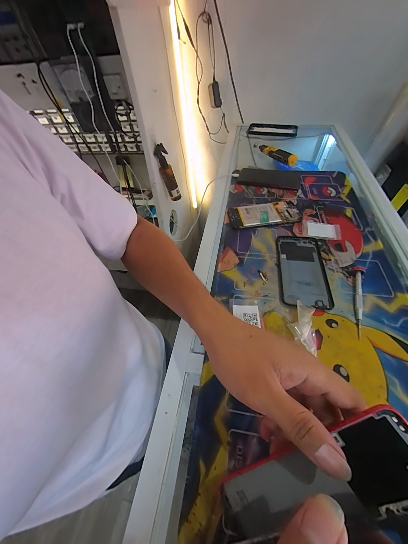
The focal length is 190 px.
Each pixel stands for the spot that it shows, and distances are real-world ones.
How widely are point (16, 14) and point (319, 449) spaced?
0.864 metres

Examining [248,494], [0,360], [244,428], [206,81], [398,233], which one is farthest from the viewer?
[206,81]

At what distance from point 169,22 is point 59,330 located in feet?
2.723

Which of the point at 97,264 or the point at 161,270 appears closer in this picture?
the point at 97,264

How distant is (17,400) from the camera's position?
0.134m

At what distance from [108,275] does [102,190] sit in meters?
0.120

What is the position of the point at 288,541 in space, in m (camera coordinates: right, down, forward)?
(0.043, 0.137, 0.099)

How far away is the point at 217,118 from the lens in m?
0.733

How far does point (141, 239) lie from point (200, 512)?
317mm

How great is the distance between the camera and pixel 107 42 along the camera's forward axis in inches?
16.38

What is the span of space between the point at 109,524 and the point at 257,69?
1830 millimetres

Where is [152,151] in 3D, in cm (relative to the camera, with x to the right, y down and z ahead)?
(-13.9, -32.6, 52.6)

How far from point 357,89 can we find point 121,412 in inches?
35.93

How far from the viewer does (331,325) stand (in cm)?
28.2

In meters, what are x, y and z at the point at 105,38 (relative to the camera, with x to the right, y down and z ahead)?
(-0.209, -0.496, 0.414)

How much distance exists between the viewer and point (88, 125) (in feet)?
1.801

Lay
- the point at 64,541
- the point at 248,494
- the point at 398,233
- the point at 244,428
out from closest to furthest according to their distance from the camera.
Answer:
1. the point at 248,494
2. the point at 244,428
3. the point at 398,233
4. the point at 64,541

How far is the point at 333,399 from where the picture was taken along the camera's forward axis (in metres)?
0.153

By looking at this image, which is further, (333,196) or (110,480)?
(333,196)

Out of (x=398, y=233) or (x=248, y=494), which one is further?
(x=398, y=233)

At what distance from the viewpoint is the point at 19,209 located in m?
0.156

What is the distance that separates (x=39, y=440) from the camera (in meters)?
0.144

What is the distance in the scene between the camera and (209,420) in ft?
0.747
